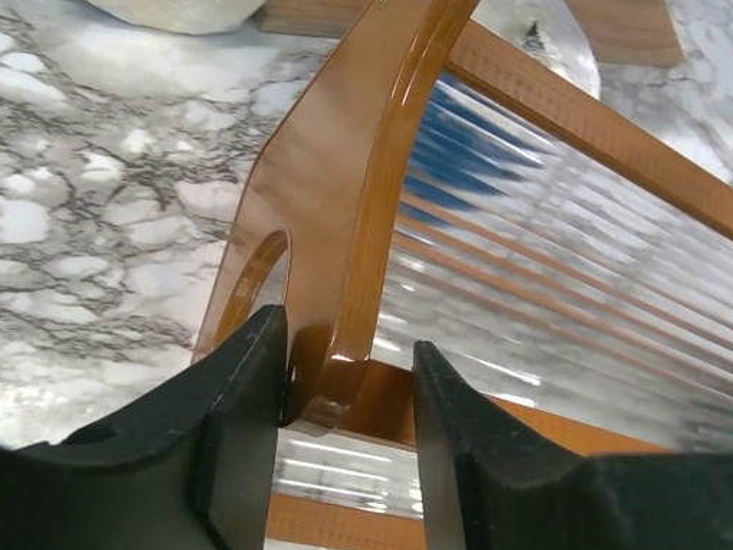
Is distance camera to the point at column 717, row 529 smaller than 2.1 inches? yes
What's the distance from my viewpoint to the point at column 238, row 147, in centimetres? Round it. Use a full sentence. From the lens, the point at column 238, row 147 is about 32 centimetres away.
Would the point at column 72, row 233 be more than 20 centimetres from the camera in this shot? yes
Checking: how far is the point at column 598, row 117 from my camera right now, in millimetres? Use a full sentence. The point at column 598, row 117 sits 215 millimetres from the camera.
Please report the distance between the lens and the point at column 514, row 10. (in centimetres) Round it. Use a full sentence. The range from the camera to the point at column 514, row 10 is 30 centimetres.
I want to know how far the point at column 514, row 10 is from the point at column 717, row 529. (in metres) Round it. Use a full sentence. A string stretched from the point at column 514, row 10 to the point at column 717, row 529 would measure 0.31 metres.
